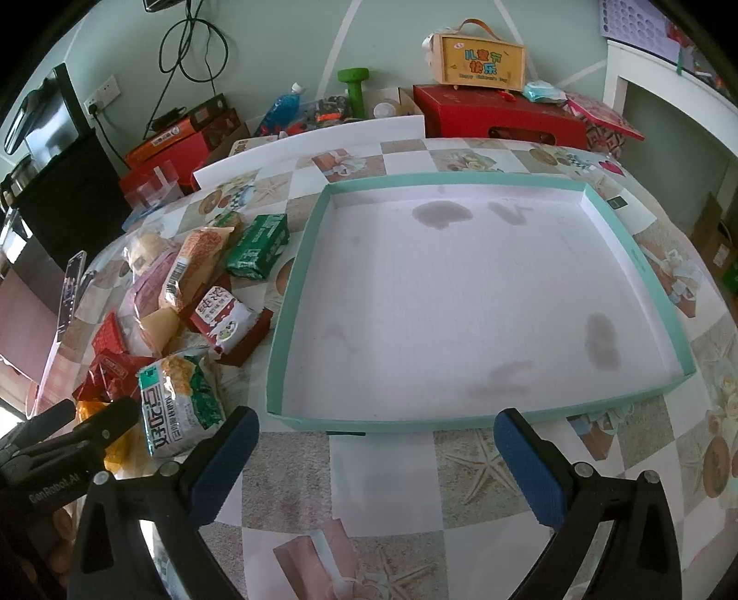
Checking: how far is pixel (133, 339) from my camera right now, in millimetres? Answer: ~231 millimetres.
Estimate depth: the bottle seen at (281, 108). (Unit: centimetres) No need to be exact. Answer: ~48 centimetres.
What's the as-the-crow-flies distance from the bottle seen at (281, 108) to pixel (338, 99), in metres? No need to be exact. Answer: ~0.13 metres.
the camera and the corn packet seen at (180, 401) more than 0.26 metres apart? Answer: No.
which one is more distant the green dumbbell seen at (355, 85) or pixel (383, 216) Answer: The green dumbbell seen at (355, 85).
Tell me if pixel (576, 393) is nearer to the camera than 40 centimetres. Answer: Yes.
